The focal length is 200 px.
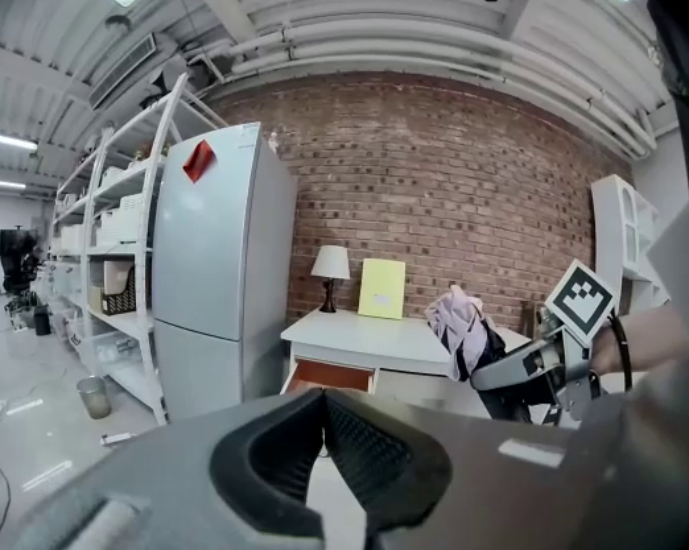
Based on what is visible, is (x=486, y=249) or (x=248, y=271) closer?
(x=248, y=271)

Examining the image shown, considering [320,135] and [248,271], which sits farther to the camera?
[320,135]

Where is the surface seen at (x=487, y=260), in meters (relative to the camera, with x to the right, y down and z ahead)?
(0.874, -0.101, 1.106)

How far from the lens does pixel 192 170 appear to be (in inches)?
24.31

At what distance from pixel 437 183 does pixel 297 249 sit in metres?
0.947

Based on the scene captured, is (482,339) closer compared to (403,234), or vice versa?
(482,339)

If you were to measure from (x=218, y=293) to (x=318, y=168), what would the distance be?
98.8cm

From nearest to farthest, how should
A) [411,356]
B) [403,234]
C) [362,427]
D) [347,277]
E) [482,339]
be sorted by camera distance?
[362,427], [482,339], [411,356], [347,277], [403,234]

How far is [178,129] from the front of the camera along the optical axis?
2.862ft

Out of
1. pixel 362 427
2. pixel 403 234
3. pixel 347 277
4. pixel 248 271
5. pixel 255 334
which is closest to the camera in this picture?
pixel 362 427

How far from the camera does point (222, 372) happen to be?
2.095ft

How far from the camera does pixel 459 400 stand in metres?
0.993

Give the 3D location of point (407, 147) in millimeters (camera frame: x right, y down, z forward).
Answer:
(403, -806, 1146)

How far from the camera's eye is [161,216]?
2.137ft

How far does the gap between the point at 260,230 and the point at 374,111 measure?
114.9 centimetres

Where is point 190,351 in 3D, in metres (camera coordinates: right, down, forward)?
(-0.632, 0.310, 0.647)

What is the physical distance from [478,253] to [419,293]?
0.445 meters

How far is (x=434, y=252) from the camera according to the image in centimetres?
113.6

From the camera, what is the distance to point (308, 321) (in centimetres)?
84.3

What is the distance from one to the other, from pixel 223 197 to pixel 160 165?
51.4 cm

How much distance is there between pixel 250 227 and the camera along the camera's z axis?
2.196 ft

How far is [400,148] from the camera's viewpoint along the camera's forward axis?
1150 mm

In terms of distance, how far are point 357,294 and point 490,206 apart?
100.6 cm
